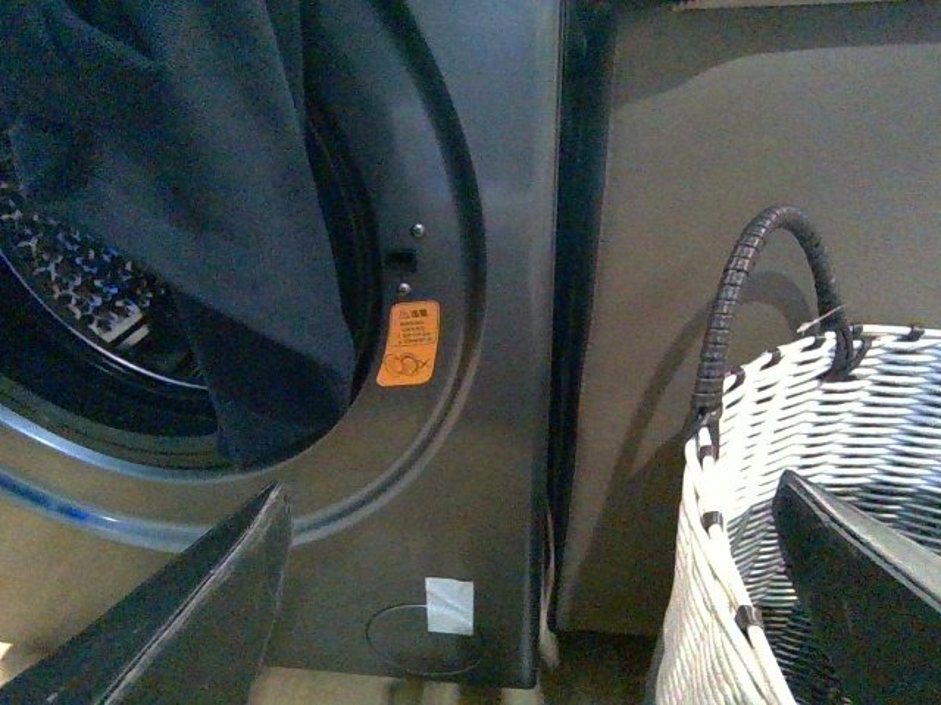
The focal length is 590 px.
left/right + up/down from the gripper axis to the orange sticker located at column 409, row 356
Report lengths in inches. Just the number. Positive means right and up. -1.9, -4.6
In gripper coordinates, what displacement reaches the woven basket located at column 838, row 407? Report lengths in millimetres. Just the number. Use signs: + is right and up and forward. +217, -134, +218
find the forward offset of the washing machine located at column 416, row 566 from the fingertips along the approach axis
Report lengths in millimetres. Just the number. 256
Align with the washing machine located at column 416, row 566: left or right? left
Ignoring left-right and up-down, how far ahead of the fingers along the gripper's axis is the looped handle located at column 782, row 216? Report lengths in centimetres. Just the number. 19.0
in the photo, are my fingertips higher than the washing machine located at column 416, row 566 yes
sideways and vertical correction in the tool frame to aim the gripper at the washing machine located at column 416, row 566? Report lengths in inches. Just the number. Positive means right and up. -2.1, -12.6
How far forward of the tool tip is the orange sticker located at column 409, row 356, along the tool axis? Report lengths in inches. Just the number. 9.9
